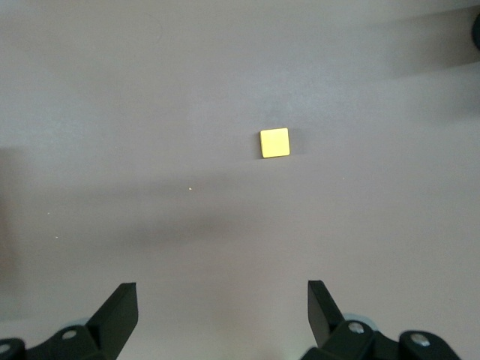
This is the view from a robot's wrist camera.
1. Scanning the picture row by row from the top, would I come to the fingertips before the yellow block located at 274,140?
Nope
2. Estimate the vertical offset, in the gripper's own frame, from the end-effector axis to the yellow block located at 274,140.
9.0 cm up
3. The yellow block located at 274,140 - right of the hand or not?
Yep
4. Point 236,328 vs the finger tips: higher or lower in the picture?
Lower
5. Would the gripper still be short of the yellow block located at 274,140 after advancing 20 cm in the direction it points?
Yep
